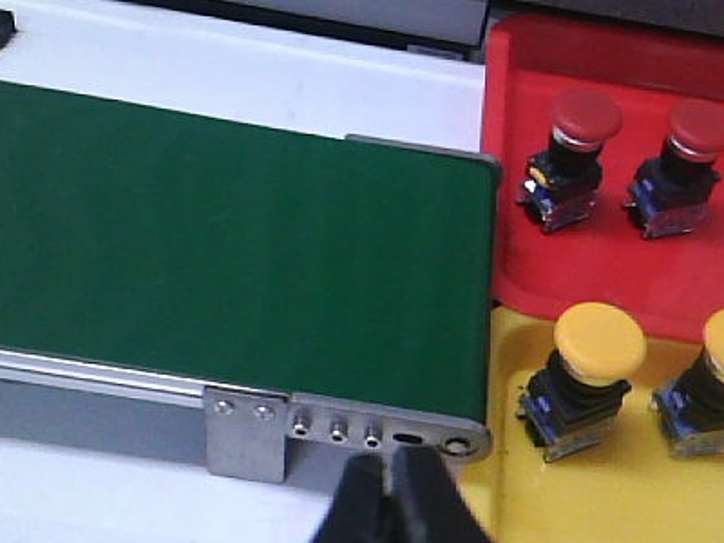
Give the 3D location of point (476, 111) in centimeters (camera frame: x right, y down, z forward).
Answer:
(7.4, -10.2, 56.9)

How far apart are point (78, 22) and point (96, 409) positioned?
11.62 inches

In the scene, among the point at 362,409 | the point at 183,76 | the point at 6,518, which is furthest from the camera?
the point at 183,76

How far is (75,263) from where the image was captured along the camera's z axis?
373mm

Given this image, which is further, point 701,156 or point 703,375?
point 701,156

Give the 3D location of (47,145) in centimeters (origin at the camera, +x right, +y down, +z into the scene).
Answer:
(-14.3, -5.7, 41.4)

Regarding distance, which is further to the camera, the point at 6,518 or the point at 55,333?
the point at 6,518

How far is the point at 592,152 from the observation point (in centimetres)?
45.7

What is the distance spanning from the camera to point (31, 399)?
411 mm

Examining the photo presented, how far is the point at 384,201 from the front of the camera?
1.351ft

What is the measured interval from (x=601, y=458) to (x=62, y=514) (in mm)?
238

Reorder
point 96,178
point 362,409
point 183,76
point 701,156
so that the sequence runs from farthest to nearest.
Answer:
point 183,76, point 701,156, point 96,178, point 362,409

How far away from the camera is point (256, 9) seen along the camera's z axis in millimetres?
609

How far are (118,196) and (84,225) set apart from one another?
0.02 metres

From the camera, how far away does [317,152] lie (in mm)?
428

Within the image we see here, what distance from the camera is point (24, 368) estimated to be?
1.141ft

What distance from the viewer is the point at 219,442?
37.1 cm

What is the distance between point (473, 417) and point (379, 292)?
7.0cm

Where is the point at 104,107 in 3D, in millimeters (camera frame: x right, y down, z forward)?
(-123, -78, 433)

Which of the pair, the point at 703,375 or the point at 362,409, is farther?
the point at 703,375

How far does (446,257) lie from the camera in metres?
0.39

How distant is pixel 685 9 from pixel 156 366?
1.275 ft
